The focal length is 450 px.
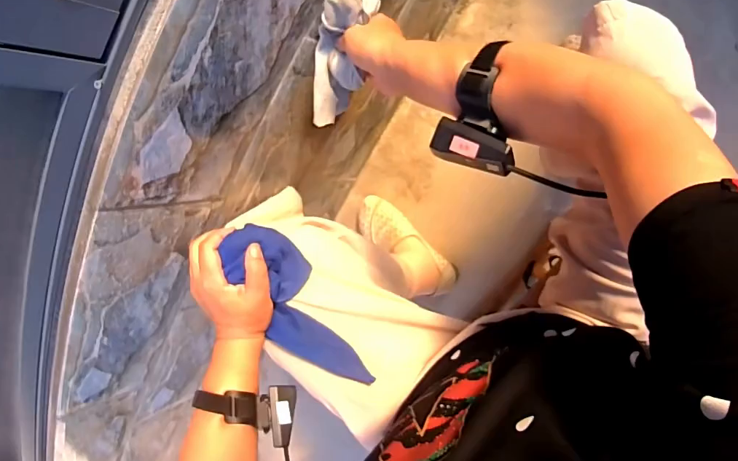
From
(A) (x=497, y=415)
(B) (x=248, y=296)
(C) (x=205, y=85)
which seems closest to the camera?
(A) (x=497, y=415)

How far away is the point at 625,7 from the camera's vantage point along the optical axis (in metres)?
0.30

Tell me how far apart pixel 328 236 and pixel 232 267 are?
0.16m

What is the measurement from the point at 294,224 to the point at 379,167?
361 mm

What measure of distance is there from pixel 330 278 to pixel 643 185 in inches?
14.66

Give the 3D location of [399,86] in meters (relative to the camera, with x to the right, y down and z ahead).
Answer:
(0.031, -0.141, 0.426)

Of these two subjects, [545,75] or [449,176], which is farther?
[449,176]

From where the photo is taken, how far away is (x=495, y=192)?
0.82m

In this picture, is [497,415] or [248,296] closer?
[497,415]

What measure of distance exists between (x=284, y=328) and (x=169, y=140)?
0.774 ft

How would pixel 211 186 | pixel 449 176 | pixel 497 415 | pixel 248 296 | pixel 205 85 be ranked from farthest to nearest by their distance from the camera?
pixel 449 176
pixel 211 186
pixel 248 296
pixel 205 85
pixel 497 415

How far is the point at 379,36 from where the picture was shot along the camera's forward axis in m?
0.43

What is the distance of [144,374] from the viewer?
0.66m

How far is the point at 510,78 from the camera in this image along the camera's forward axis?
315 mm

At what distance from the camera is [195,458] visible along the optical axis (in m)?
0.37

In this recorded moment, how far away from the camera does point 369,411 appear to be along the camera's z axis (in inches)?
19.77

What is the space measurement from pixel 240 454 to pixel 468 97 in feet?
1.27

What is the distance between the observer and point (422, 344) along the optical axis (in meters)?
0.53

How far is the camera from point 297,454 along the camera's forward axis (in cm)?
108.5

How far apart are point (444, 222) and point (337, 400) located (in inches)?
17.96

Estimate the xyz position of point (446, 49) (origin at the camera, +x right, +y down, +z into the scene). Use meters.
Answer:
(0.071, -0.158, 0.370)

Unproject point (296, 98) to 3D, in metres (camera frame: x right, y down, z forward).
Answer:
(-0.092, -0.166, 0.545)

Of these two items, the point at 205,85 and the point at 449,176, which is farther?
the point at 449,176
